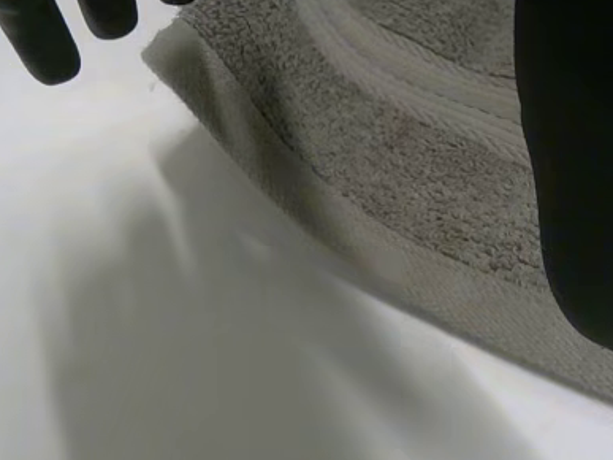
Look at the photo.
What's the distance to point (5,316) from the camera position?
a. 9.3 cm
b. 95.1 cm
c. 20.1 cm
d. 43.8 cm
-> c.
Which one's further back, point (213,283) or point (260,371)?
a. point (260,371)
b. point (213,283)
-> b.
Depth reading at point (426,314)?
a. 17.2 cm
b. 3.0 cm
c. 5.3 cm
d. 9.6 cm
-> a.
Quick one: depth of point (325,297)?
a. 36.3 cm
b. 9.3 cm
c. 18.3 cm
d. 71.8 cm
-> c.
Give the depth of point (285,332) relative to the camera.
a. 65.9 cm
b. 17.6 cm
c. 34.1 cm
d. 9.1 cm
-> b.
distance from camera to point (59,365)?
a. 11.6 cm
b. 18.2 cm
c. 7.4 cm
-> b.
